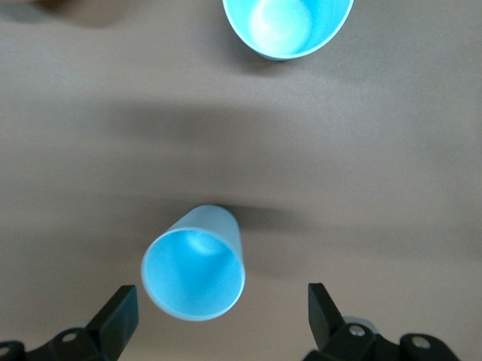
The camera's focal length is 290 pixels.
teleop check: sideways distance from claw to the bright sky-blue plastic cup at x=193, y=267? Just about 1.4 in to the left.
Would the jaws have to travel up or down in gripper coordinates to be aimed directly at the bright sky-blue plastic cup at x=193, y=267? The gripper should go down.
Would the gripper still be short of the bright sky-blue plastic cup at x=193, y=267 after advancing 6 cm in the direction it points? yes
